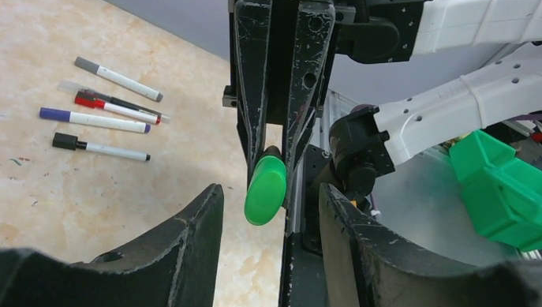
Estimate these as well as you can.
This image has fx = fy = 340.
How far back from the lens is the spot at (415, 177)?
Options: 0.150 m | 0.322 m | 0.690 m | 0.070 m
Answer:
0.690 m
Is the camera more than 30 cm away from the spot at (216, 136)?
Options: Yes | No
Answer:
Yes
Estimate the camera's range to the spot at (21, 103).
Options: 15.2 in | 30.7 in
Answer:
15.2 in
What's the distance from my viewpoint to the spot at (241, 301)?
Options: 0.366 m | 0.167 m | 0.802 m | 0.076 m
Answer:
0.366 m
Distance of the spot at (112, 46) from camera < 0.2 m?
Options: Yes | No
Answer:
No
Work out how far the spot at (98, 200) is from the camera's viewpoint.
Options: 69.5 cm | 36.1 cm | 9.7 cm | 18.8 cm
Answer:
36.1 cm
